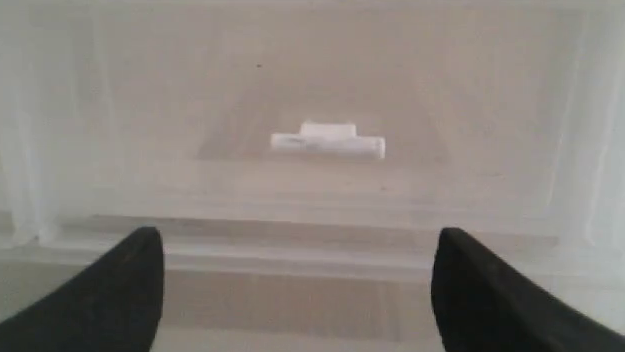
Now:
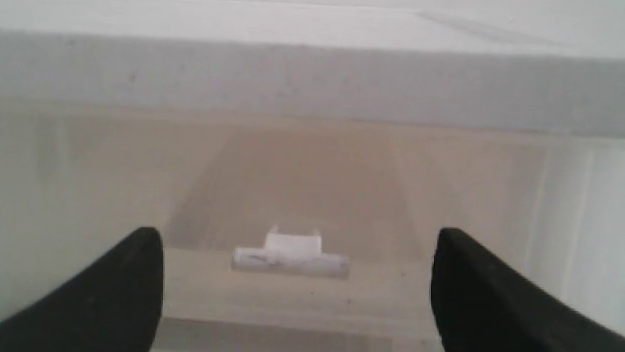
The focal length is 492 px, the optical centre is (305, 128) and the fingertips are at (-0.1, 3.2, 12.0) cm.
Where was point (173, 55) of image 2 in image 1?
out of view
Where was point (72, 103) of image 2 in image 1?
out of view
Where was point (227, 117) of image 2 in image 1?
[261, 0]
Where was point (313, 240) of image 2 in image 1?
[347, 127]
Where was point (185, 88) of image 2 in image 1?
out of view
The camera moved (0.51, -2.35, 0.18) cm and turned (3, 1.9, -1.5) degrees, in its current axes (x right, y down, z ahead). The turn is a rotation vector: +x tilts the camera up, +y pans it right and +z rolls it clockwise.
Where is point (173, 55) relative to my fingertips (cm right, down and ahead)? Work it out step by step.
In image 1: out of view, so can't triangulate
Estimated depth ≈ 12.0 cm
Right of the camera = (x - centre x) * depth / focal length = (173 - 305) * 12.0 / 492 = -3.2 cm
Down from the camera = (y - centre y) * depth / focal length = (55 - 128) * 12.0 / 492 = -1.8 cm
Offset = (right, down, depth) - fingertips = (-3.2, -1.8, 12.0) - (-0.1, 3.2, 12.0) = (-3.1, -5.0, 0.0) cm
If I closed now, would that point be between the fingertips? no
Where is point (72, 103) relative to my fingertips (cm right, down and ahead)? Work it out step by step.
In image 1: out of view, so can't triangulate
Estimated depth ≈ 12.5 cm
Right of the camera = (x - centre x) * depth / focal length = (72 - 305) * 12.5 / 492 = -5.9 cm
Down from the camera = (y - centre y) * depth / focal length = (103 - 128) * 12.5 / 492 = -0.6 cm
Offset = (right, down, depth) - fingertips = (-5.9, -0.6, 12.5) - (-0.1, 3.2, 12.0) = (-5.8, -3.8, 0.5) cm
If I closed now, would that point be between the fingertips? no
